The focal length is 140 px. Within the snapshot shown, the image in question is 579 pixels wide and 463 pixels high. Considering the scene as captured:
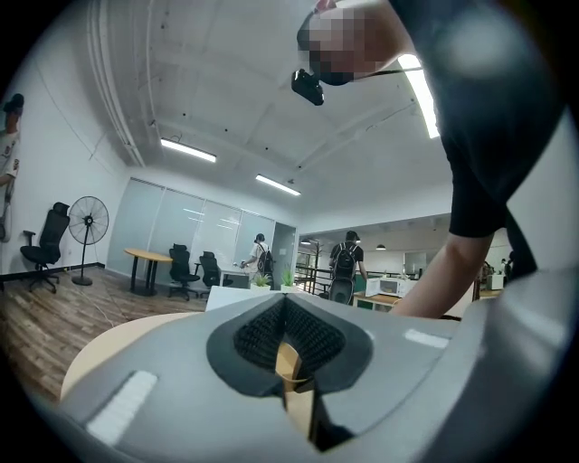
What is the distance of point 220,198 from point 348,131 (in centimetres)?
371.7

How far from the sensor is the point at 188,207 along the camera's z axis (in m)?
3.181

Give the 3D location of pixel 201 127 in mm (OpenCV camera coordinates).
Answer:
(-2036, -2401, 2442)

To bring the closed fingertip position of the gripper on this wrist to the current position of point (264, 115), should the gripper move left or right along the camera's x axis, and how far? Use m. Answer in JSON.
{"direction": "left", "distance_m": 0.481}

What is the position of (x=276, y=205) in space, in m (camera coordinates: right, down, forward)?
(-0.408, -0.856, 4.816)

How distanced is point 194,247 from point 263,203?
2531mm

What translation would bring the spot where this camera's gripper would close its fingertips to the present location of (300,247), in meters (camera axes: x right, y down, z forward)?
(0.651, 0.849, 6.699)

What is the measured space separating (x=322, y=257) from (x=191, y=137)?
24.264ft

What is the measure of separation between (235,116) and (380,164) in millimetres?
3615

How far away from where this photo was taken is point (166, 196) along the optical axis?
9.291 feet

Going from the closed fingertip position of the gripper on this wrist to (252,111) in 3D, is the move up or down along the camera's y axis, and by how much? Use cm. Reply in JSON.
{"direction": "up", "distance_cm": 244.5}

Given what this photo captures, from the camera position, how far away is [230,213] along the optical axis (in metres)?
3.852

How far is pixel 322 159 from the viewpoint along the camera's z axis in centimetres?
333.7

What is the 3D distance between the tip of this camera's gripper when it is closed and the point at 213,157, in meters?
3.103

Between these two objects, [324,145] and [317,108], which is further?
[324,145]

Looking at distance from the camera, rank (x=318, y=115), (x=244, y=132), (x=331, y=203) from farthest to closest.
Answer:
1. (x=331, y=203)
2. (x=244, y=132)
3. (x=318, y=115)

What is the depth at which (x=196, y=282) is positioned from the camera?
307.9 centimetres

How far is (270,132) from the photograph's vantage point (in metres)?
2.709

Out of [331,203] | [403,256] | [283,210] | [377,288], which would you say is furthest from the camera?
[403,256]

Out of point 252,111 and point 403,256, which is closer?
point 252,111

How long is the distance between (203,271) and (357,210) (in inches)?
173.91

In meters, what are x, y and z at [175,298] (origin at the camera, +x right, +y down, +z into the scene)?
(-2.447, 1.512, 2.267)

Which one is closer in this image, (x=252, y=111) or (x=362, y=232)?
(x=252, y=111)

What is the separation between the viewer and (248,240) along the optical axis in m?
4.093

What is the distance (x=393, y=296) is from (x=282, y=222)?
3.936 metres

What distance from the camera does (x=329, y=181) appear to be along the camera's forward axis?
4.218m

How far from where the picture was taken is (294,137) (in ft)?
9.162
